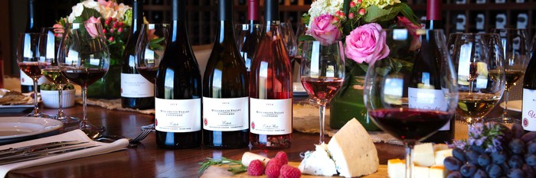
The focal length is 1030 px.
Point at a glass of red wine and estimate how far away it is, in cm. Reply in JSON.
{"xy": [83, 63], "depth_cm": 205.7}
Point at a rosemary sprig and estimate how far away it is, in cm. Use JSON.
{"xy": [223, 161], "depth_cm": 166.3}
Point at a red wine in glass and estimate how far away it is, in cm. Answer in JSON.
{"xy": [410, 121], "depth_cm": 144.0}
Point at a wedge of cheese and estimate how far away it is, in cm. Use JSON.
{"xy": [318, 162], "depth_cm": 160.9}
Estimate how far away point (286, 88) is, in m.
1.850
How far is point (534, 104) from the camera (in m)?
1.839
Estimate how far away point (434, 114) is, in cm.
143.2
